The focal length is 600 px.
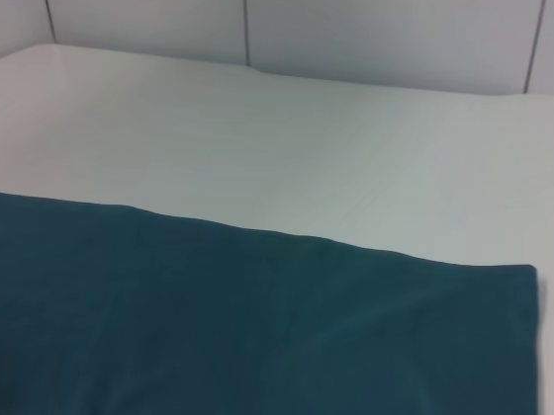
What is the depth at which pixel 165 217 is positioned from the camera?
0.534 metres

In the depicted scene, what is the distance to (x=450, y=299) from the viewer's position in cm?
43.3

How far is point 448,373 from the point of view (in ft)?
1.220

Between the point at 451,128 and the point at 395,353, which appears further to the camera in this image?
the point at 451,128

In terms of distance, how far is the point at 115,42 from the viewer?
3.282 feet

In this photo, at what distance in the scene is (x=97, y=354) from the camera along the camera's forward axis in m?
0.392

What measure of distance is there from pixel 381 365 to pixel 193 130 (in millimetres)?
420

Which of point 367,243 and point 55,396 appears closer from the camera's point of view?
point 55,396

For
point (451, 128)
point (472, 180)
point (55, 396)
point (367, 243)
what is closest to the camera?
point (55, 396)

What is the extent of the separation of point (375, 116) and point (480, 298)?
35.7 centimetres

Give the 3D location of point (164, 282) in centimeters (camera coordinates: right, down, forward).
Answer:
(-8.5, 5.7, 45.5)

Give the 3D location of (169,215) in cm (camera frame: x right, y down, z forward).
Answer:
(-9.6, 0.8, 53.8)

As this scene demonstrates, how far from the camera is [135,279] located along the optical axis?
18.11 inches

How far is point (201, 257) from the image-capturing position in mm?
482

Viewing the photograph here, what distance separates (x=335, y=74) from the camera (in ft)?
2.846

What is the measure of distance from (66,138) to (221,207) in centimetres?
24.9

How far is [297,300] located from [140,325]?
0.111m

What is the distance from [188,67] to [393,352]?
0.648 meters

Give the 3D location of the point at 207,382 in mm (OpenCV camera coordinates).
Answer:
(-43, 108, 369)

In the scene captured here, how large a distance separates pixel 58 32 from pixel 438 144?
27.70 inches

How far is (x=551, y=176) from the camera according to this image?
1.966ft

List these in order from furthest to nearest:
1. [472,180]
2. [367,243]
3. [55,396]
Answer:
1. [472,180]
2. [367,243]
3. [55,396]

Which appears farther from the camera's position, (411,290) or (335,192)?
(335,192)
